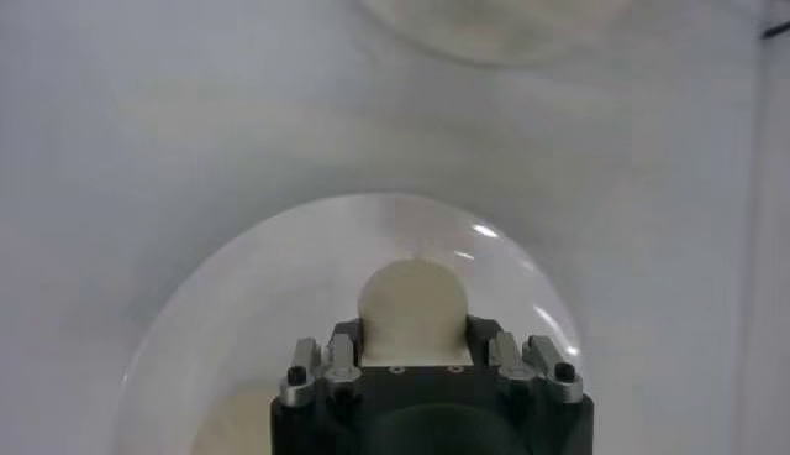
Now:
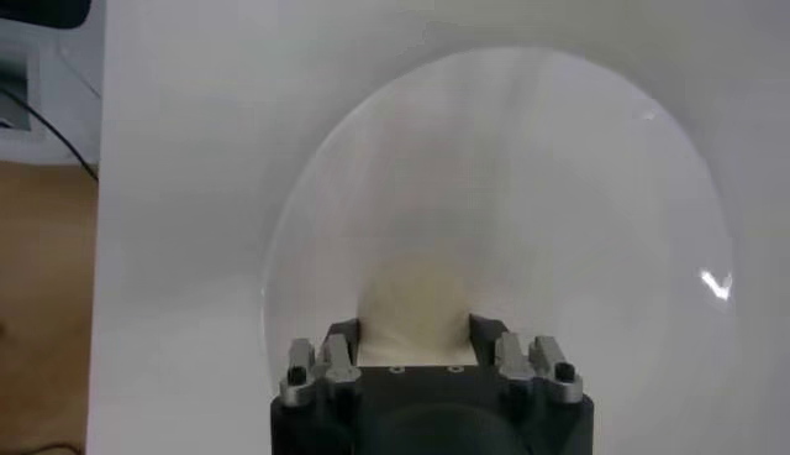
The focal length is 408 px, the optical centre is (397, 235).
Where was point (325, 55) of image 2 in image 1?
[196, 191]
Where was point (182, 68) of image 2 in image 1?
[52, 205]
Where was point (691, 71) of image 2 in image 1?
[541, 197]
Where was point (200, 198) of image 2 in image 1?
[63, 326]
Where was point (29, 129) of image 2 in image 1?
out of view
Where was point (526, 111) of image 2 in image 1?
[383, 242]
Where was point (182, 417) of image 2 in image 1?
out of view
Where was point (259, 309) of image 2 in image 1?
[119, 434]
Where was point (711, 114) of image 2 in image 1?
[561, 234]
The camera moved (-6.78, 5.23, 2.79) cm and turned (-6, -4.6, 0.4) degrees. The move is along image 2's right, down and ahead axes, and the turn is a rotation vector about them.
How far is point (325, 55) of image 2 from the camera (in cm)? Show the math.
Same point in image 1: (196, 191)
Lens distortion: small
Corrected for the turn = (196, 191) rotated by (6, 4.6, -0.4) degrees = (232, 151)
Disparity in y = 151 - 55 = 96 px
Pixels from centre = 151 - 235 = -84 px
Depth = (focal length * move down - pixels from centre * move ahead) / disparity = (408 * 5.23 - (-84) * 2.79) / 96 = (2133.84 - (-234.36)) / 96 = 2368.2 / 96 = 24.7 cm
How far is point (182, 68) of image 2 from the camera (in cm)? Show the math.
Same point in image 1: (52, 205)
Lens distortion: small
Corrected for the turn = (52, 205) rotated by (6, 4.6, -0.4) degrees = (101, 167)
Disparity in y = 167 - 68 = 99 px
Pixels from centre = 167 - 235 = -68 px
Depth = (focal length * move down - pixels from centre * move ahead) / disparity = (408 * 5.23 - (-68) * 2.79) / 99 = (2133.84 - (-189.72)) / 99 = 2323.56 / 99 = 23.5 cm
